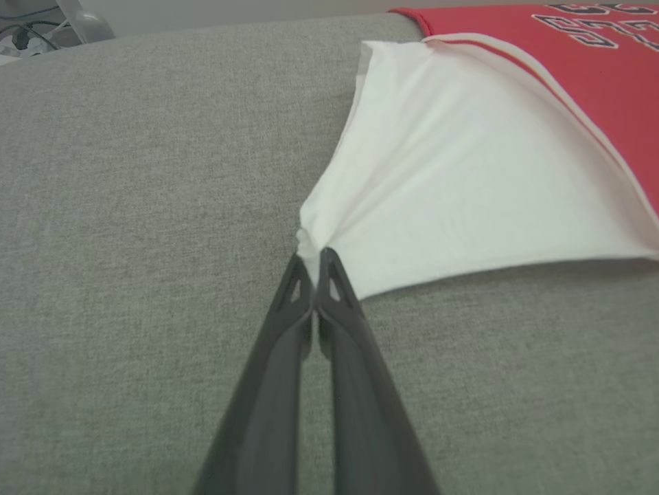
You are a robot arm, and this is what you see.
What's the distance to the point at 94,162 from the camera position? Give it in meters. 0.130 m
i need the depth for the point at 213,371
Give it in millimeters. 105 mm
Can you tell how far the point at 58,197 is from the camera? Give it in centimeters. 12.3 cm
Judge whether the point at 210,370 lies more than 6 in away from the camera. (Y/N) N
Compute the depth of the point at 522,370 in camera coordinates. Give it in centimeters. 11.3 cm
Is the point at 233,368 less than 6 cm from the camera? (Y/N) N
